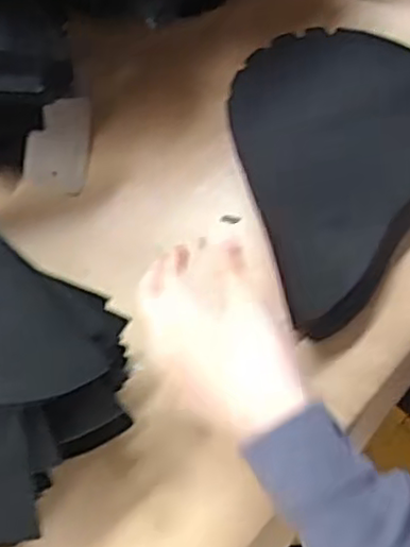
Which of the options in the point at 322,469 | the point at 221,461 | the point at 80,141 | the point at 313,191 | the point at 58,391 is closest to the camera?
the point at 322,469

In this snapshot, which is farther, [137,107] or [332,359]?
[137,107]

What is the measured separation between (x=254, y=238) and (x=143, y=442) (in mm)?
179

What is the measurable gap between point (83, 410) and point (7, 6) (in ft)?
0.974

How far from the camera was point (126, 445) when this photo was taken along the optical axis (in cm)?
54.1

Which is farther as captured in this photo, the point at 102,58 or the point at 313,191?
the point at 102,58

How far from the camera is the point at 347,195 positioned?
56.6 cm

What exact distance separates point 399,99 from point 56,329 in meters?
0.333

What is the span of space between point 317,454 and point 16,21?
0.378 metres

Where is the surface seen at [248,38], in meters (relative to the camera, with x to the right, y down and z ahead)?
(0.042, -0.230, 0.668)

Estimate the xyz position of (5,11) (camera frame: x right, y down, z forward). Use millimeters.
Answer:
(-147, -195, 522)

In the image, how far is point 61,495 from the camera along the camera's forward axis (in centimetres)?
53.8

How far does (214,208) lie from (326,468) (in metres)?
0.279

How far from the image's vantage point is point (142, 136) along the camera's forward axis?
2.101 ft

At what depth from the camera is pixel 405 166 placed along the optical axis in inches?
21.89

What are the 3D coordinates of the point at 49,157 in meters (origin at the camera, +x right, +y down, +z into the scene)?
(-0.134, -0.102, 0.620)

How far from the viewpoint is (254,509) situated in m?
0.507

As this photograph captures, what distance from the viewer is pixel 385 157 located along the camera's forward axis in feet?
1.851

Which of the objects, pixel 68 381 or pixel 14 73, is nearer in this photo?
pixel 68 381

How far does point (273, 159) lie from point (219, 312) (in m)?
0.196

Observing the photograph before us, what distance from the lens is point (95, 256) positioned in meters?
0.585

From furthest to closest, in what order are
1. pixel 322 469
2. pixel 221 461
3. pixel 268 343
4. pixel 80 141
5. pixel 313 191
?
pixel 80 141 > pixel 313 191 > pixel 221 461 > pixel 268 343 > pixel 322 469

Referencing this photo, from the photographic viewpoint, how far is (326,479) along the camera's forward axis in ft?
1.239
